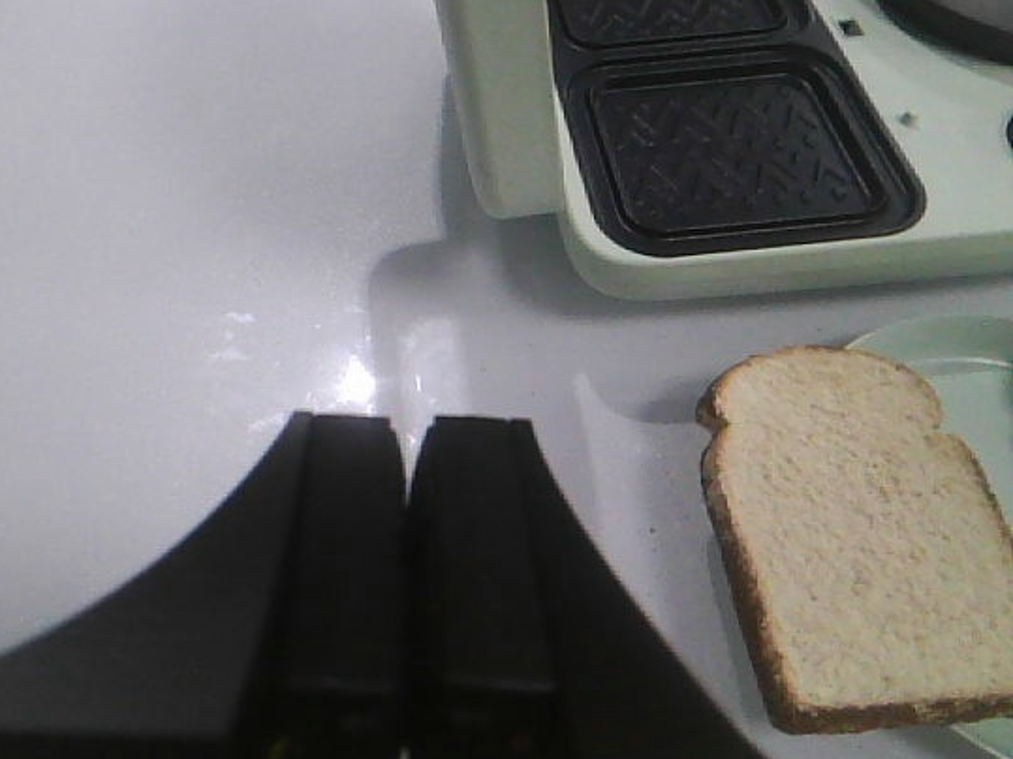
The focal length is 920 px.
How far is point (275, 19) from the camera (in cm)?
58.0
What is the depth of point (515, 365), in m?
0.414
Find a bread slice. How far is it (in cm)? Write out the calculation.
Location: (859, 528)
Opposite edges: (842, 351), (878, 726)
Size in pixels = sqrt((878 - 842)**2 + (726 - 351)**2) = 377 px
Real size ~ 13.8 cm
Distance = focal length * real size / size in pixels = 920 * 13.8 / 377 = 33.7 cm
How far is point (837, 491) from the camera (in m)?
0.335
